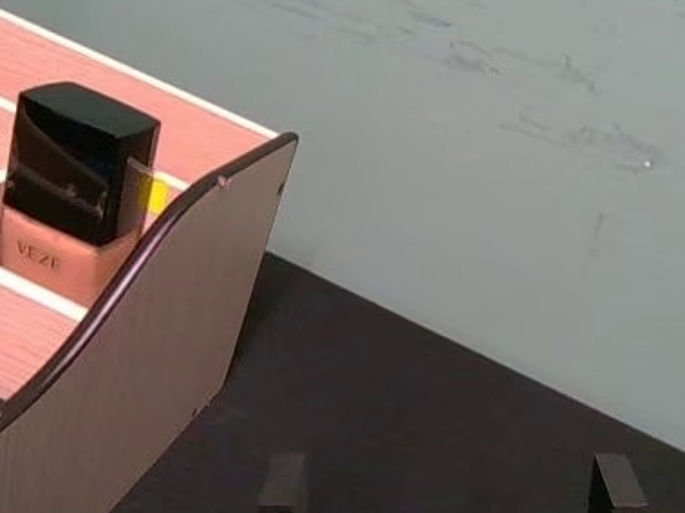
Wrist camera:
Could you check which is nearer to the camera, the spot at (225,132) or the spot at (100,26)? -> the spot at (225,132)
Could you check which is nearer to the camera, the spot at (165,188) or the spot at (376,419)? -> the spot at (165,188)
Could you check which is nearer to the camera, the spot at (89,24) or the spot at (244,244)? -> the spot at (244,244)
